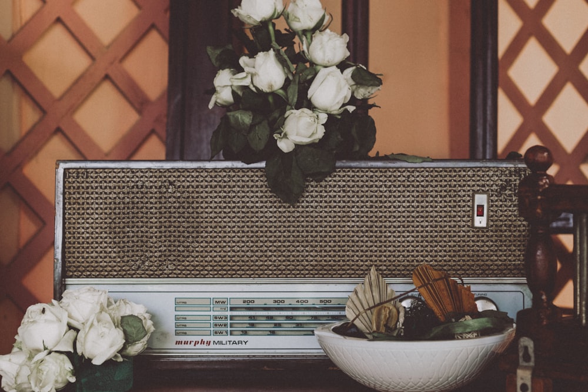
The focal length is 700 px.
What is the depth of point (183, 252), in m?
0.904
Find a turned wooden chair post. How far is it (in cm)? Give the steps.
Pixel: (538, 234)
Endpoints: (536, 146), (543, 324)
Size in pixels = √((543 - 536)² + (324 - 146)²) = 178 px
Real size ≈ 19.7 cm
Distance = focal length × real size / size in pixels = 700 × 19.7 / 178 = 77.5 cm
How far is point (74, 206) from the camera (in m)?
0.902
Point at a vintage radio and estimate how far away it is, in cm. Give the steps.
Pixel: (277, 245)
Endpoints: (58, 255), (524, 234)
Size in pixels = √((524 - 58)² + (255 - 234)²) = 466 px
Real size ≈ 60.1 cm
Distance = focal length × real size / size in pixels = 700 × 60.1 / 466 = 90.3 cm
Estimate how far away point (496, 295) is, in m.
0.892
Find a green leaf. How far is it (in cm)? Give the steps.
Pixel: (466, 327)
Endpoints: (423, 337), (504, 322)
Size in pixels = √((504 - 423)² + (337 - 322)²) = 82 px
Real size ≈ 8.9 cm
Distance = focal length × real size / size in pixels = 700 × 8.9 / 82 = 76.0 cm
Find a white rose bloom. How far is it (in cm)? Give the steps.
Pixel: (137, 312)
Endpoints: (125, 299), (140, 352)
Size in pixels = √((140 - 125)² + (352 - 299)²) = 55 px
Real size ≈ 6.6 cm
Distance = focal length × real size / size in pixels = 700 × 6.6 / 55 = 84.0 cm
